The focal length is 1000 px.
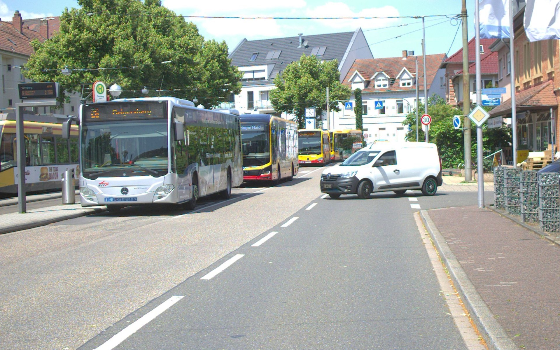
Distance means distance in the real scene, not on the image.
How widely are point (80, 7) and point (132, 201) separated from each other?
4576 centimetres

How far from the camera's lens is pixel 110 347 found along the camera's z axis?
25.3 feet

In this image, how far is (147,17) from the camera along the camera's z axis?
70.6 metres

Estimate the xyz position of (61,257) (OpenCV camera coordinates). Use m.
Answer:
(-3.17, 1.25, 14.65)

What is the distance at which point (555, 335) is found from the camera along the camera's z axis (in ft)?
25.7

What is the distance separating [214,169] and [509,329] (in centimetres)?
2172

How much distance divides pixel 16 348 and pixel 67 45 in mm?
65975

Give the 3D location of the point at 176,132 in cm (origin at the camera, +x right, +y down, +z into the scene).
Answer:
(-255, -96, 2508)

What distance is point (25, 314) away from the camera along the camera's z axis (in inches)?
370

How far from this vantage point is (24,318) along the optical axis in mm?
9253

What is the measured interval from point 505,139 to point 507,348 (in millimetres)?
47469

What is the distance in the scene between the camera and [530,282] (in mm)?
11139

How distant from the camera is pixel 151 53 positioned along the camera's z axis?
69.8 meters

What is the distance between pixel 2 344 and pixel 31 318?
1.27 meters

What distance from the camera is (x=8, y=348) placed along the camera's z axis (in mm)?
7844

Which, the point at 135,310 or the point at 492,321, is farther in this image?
the point at 135,310

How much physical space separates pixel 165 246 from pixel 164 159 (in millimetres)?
8975

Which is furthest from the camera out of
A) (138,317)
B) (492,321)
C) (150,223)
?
(150,223)

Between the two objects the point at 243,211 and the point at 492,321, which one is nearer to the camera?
the point at 492,321

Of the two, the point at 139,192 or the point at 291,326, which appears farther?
the point at 139,192

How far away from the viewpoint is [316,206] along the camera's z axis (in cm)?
2748

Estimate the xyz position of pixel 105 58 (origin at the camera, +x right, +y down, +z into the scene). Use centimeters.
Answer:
(-1182, -766, 6850)

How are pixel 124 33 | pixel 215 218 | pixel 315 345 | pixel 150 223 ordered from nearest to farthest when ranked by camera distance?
pixel 315 345, pixel 150 223, pixel 215 218, pixel 124 33
